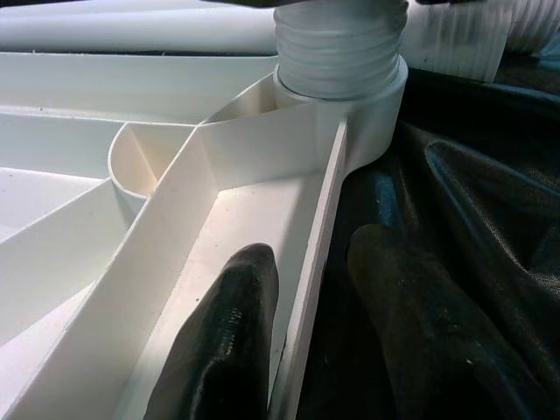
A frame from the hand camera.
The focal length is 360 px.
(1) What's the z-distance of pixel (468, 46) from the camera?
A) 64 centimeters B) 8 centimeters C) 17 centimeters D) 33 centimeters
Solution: C
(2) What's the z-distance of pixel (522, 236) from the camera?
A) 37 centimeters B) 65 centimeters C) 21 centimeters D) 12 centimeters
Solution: D
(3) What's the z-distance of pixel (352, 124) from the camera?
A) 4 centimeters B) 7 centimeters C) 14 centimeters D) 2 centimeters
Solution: C
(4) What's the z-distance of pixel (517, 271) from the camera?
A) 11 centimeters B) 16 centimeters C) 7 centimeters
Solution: A
